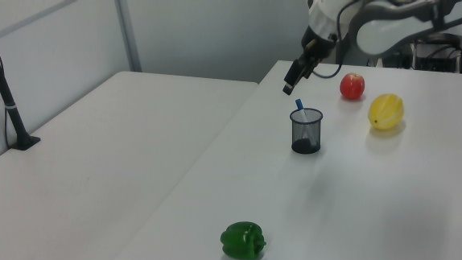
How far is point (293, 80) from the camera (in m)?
1.102
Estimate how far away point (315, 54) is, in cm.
107.7
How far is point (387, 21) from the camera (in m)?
0.884
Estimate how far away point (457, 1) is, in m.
0.837
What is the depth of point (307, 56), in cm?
108.9
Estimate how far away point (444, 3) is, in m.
0.845
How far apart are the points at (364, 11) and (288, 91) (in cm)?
28.8
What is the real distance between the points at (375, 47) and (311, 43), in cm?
18.9
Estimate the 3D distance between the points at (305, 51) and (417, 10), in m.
0.281
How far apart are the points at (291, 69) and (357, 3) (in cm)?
19.8
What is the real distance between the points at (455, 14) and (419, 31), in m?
0.063
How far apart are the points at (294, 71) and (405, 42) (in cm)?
26.2
